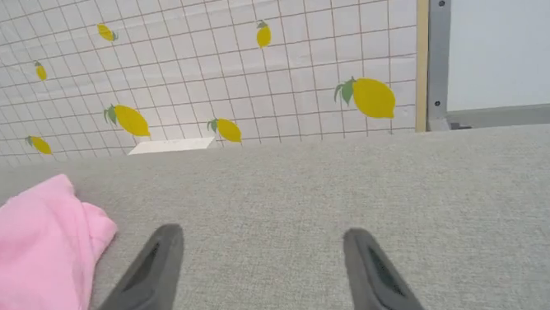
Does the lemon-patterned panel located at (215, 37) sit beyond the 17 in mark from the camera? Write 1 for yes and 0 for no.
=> 1
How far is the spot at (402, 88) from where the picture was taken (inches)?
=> ~28.9 in
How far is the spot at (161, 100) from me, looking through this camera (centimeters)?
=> ~87.1 cm
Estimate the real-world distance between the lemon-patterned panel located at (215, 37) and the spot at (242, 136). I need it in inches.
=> ~8.0 in
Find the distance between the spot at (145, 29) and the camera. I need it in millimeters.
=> ~799 mm
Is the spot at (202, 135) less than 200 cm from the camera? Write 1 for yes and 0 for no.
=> 1
